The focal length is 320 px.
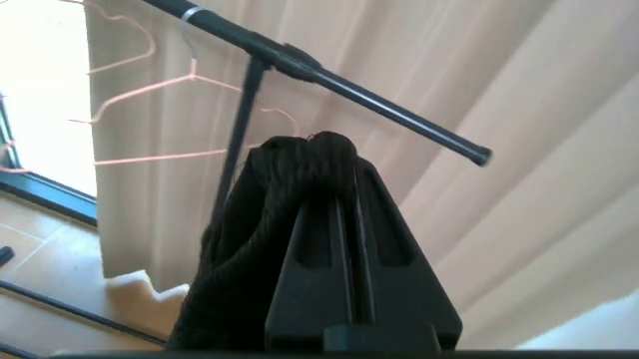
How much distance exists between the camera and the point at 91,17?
63.4 centimetres

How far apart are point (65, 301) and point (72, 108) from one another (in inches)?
27.61

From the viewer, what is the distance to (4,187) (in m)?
1.297

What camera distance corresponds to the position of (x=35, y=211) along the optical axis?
1.317 metres

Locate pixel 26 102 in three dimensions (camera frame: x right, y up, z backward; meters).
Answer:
(-1.053, 0.289, -1.130)

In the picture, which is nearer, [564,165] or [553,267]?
[564,165]

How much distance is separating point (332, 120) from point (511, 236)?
0.507 metres

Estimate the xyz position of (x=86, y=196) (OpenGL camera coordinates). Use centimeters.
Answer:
(-100.4, -6.1, -136.4)

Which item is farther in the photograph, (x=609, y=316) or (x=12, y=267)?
(x=12, y=267)

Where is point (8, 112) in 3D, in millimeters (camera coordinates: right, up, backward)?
(-1166, 265, -1179)

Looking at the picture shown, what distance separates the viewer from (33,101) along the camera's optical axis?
112.0 centimetres

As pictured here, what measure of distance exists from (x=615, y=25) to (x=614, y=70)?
2.87 inches

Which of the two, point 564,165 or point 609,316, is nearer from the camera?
point 564,165

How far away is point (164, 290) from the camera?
126.6 cm

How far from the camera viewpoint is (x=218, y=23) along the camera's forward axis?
36.8 cm

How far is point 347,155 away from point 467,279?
0.907 metres

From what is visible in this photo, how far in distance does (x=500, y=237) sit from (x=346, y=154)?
2.620 feet

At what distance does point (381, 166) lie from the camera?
28.41 inches

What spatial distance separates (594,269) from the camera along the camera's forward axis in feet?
2.515

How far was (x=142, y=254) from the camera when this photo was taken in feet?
3.911

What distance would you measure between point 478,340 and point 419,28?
101.0 cm

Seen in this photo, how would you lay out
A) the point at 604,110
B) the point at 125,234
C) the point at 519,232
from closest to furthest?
the point at 604,110
the point at 519,232
the point at 125,234

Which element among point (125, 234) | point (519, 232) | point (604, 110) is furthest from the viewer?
point (125, 234)
